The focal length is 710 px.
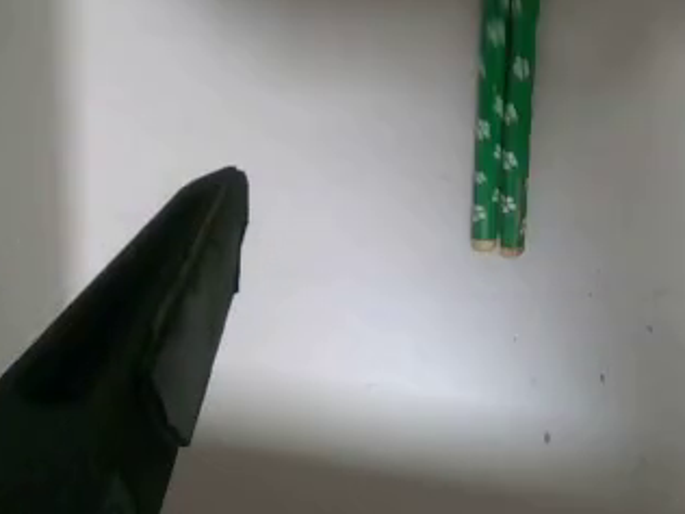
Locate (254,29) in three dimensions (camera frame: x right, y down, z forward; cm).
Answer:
(-2.3, -6.1, 19.2)

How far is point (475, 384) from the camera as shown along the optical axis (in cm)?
21.3

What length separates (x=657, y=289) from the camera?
0.193 metres

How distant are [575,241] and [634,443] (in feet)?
0.219

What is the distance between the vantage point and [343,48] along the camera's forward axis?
0.623ft

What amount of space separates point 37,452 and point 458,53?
144 mm

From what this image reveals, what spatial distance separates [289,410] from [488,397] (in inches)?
2.41

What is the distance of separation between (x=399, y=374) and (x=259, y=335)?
43 millimetres

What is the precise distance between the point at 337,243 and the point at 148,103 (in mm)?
64

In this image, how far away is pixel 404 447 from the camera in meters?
0.224

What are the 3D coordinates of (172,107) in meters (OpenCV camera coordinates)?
(-0.045, -0.041, 0.200)

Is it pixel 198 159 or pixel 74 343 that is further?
pixel 198 159

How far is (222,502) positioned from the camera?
0.241m

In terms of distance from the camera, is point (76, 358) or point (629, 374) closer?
point (76, 358)

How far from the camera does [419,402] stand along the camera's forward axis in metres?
0.219

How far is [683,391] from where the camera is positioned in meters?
0.200

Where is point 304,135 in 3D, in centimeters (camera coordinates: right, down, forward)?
(-1.0, -3.4, 20.0)

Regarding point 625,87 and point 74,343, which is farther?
point 625,87

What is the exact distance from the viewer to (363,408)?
0.223 metres

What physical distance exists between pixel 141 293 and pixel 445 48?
0.117 m

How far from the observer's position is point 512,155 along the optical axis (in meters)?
0.176
